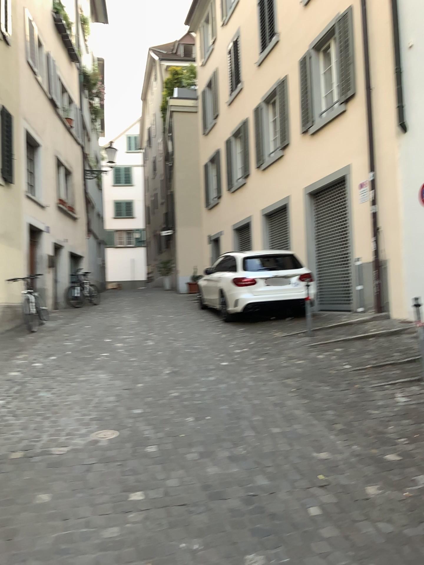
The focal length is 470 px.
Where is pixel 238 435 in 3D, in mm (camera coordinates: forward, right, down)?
(3467, 188, 1129)

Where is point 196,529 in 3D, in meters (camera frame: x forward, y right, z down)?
(2.30, -0.08, 1.21)

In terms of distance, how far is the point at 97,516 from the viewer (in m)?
2.43

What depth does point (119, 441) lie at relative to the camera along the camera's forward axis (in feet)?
11.0

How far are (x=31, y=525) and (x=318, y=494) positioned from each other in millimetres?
1510

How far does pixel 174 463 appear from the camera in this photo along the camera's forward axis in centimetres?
301

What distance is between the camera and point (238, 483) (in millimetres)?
2740

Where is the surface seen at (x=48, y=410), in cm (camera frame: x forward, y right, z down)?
(400, -139, 110)

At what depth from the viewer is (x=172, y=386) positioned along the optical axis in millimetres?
4715

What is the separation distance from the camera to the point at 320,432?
3492 millimetres

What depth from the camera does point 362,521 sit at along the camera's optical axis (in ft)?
7.74

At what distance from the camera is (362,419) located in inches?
148

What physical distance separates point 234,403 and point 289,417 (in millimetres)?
556

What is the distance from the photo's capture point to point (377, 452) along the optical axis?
314cm
